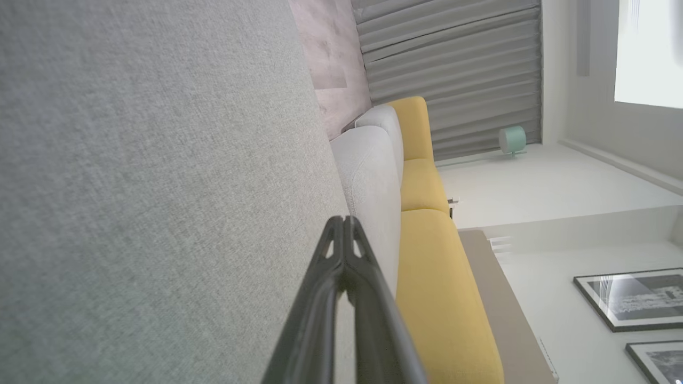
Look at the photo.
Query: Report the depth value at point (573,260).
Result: 174.5cm
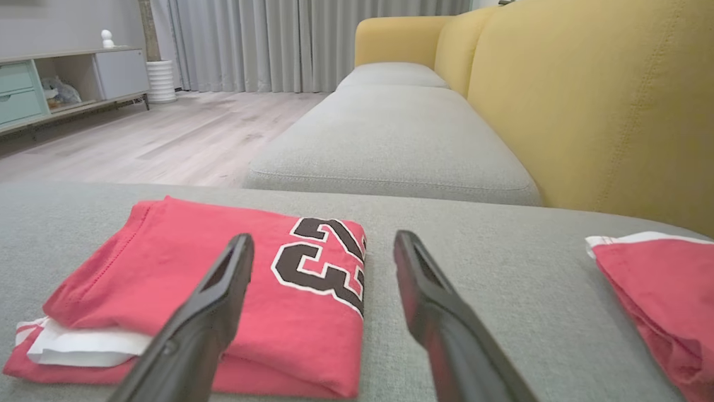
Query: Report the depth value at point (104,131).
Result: 218.2cm
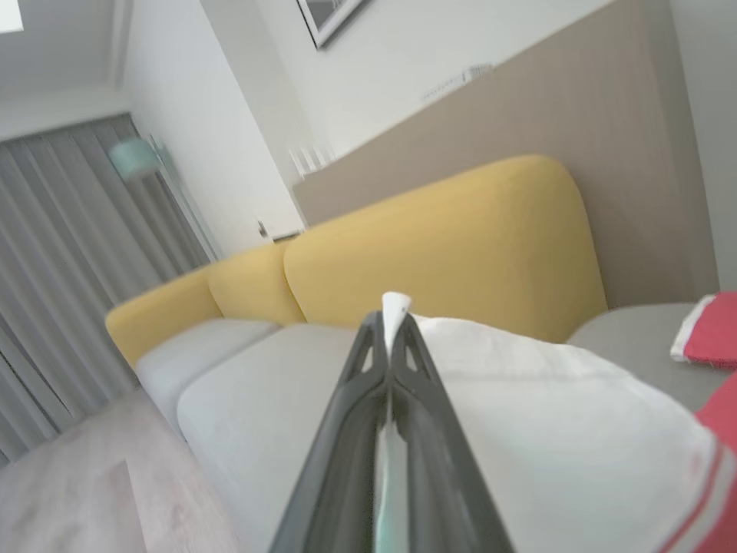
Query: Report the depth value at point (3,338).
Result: 262.6cm
